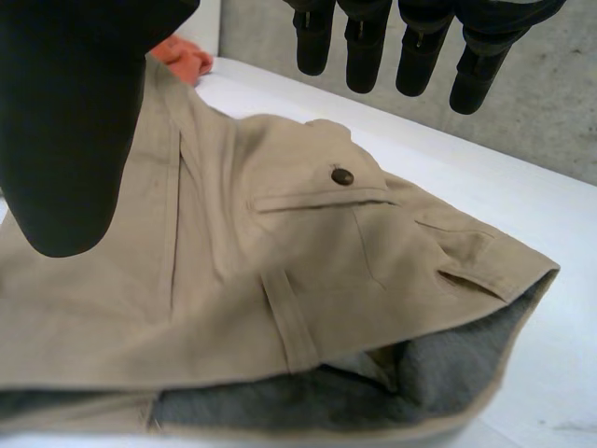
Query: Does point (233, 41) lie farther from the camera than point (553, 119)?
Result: yes
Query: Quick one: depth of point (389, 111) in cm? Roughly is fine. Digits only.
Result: 71
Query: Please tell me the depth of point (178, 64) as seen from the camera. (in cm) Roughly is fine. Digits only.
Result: 59
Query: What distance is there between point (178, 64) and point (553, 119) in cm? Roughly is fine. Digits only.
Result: 60
